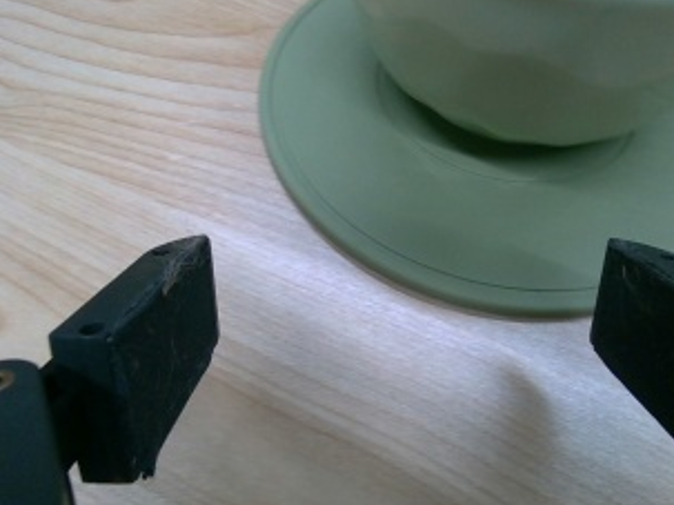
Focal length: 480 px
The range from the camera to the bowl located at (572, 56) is 8.7cm.
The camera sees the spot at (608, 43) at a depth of 8.2cm.
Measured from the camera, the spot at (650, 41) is 8.0cm away.
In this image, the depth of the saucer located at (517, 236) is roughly 12.6cm.
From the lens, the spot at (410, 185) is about 13.5cm away.
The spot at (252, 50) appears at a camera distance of 17.3cm.
